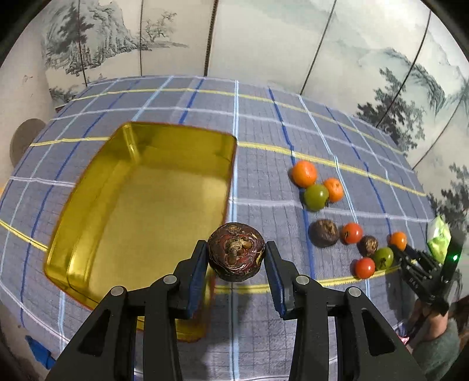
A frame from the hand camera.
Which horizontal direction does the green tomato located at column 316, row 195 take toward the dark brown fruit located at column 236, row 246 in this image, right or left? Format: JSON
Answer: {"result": "left"}
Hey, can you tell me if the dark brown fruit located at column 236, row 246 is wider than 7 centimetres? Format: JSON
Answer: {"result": false}
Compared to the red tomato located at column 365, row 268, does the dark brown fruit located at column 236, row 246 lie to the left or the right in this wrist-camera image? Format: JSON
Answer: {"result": "left"}
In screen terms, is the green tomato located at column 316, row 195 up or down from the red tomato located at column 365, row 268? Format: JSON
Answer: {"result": "up"}
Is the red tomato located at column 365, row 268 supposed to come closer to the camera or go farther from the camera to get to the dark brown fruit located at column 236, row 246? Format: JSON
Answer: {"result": "closer"}
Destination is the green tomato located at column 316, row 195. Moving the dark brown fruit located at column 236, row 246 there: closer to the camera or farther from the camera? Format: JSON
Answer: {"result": "farther"}
